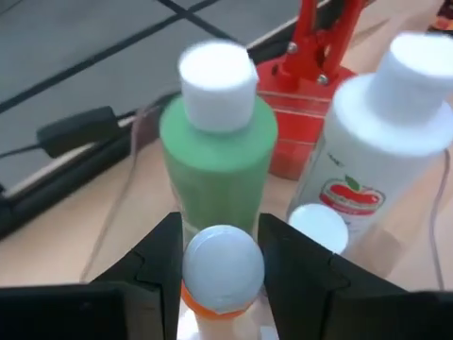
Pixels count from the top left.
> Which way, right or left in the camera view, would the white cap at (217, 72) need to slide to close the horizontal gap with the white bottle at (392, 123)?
right
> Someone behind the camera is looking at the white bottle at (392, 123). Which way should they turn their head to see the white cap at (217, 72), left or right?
left
